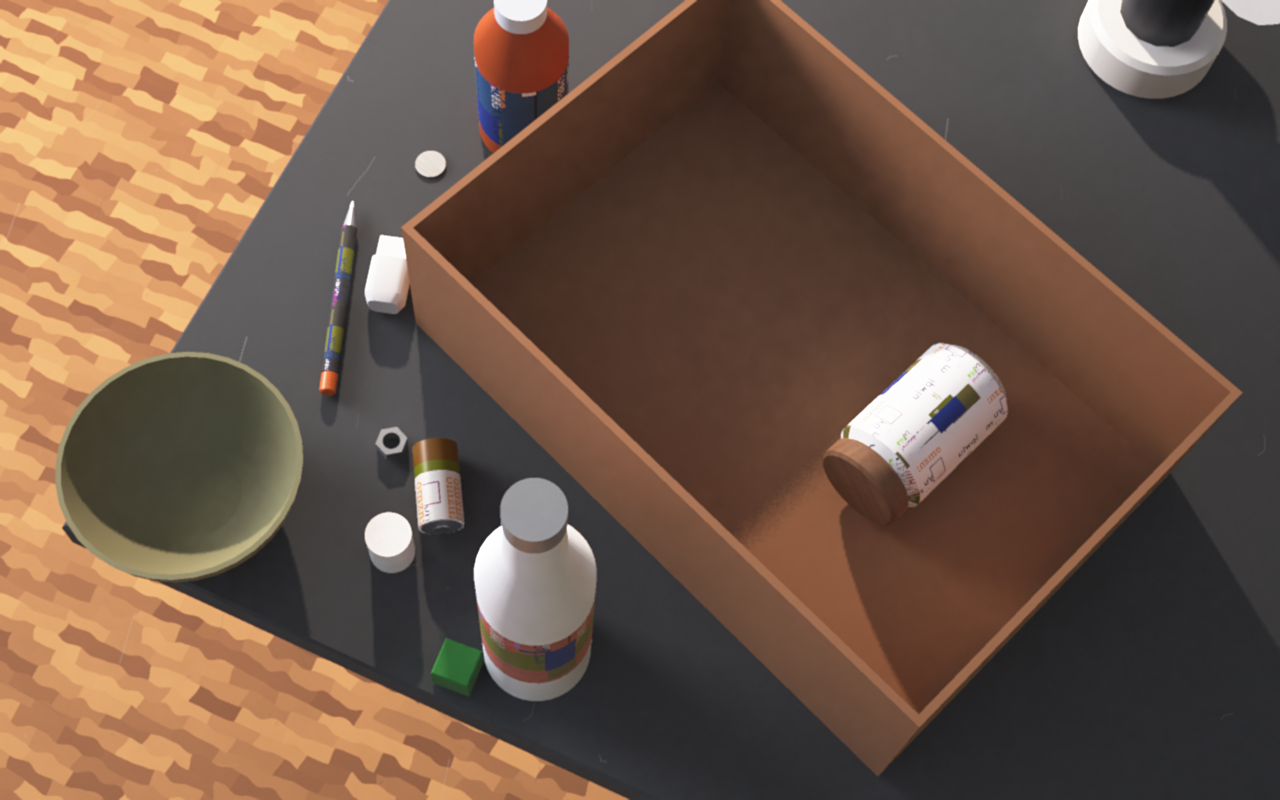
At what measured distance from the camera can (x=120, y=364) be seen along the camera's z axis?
201.6 centimetres

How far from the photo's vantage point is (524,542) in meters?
0.786

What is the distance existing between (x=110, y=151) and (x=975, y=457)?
4.564 feet

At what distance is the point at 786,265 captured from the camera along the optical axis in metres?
1.102

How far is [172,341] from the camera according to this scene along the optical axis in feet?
6.660

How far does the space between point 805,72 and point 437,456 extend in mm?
315

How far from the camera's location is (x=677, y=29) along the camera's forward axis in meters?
1.044

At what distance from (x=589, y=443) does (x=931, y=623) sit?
0.224m

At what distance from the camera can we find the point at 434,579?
1.015 meters

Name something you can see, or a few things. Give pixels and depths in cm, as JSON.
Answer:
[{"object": "plug", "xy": [388, 277], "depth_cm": 106.6}, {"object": "nut", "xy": [388, 435], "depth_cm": 104.3}]

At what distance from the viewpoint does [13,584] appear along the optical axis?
190.9 cm

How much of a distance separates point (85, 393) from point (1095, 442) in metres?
1.294

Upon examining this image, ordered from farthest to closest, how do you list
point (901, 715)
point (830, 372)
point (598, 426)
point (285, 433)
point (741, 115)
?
point (741, 115)
point (830, 372)
point (285, 433)
point (598, 426)
point (901, 715)

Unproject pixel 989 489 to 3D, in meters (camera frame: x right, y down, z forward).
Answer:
(0.206, 0.053, 1.049)

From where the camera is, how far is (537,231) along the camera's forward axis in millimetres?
1103

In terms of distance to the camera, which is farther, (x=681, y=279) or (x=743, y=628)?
(x=681, y=279)

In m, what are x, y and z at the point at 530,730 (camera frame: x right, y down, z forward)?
(-0.060, 0.182, 0.983)

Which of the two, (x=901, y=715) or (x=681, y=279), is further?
(x=681, y=279)
